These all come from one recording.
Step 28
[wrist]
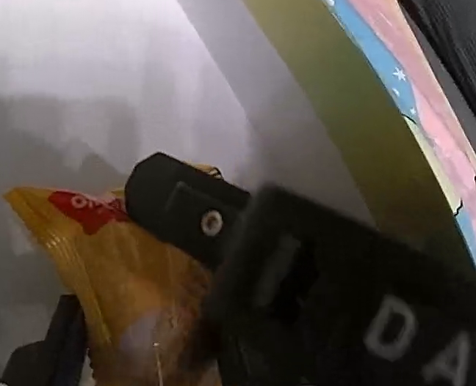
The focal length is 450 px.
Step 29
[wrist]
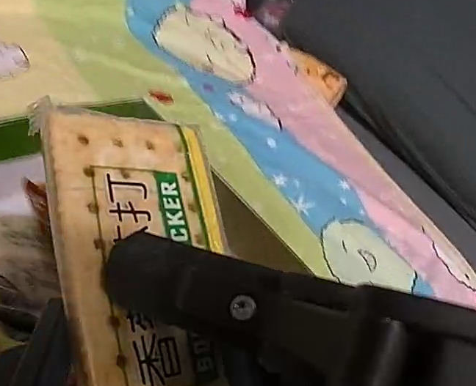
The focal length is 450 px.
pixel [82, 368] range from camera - 93 mm
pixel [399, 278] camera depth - 430 mm
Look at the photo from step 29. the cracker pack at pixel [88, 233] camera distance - 105 mm
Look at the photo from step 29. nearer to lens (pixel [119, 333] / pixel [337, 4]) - Pixel [119, 333]
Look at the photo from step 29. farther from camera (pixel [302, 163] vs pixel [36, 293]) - Pixel [302, 163]
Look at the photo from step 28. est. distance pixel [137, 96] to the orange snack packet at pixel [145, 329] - 116 mm
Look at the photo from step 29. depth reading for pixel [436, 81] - 665 mm
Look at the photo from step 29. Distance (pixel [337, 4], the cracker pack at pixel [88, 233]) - 708 mm
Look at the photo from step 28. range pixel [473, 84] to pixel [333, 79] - 505 mm
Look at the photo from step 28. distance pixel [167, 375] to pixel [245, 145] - 129 mm
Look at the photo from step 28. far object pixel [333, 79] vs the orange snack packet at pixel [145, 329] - Pixel [333, 79]
